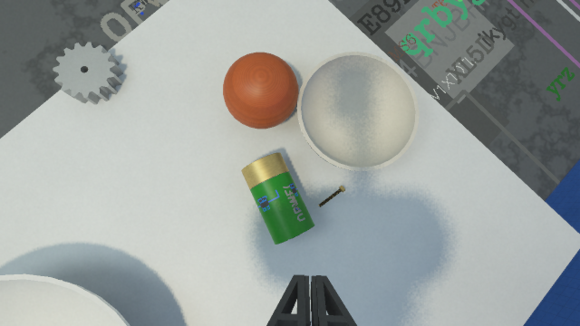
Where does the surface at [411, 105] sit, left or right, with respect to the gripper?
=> right
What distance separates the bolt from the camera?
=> ~10.7 in
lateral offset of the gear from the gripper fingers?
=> left 6.5 in
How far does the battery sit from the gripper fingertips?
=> ~4.3 in
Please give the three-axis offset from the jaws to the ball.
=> left 1.2 in, up 2.0 in, forward 4.9 in
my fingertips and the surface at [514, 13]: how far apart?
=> ~13.1 in
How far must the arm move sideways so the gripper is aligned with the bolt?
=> right 0.9 in
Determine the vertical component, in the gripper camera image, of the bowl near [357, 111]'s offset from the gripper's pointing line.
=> up 0.9 in
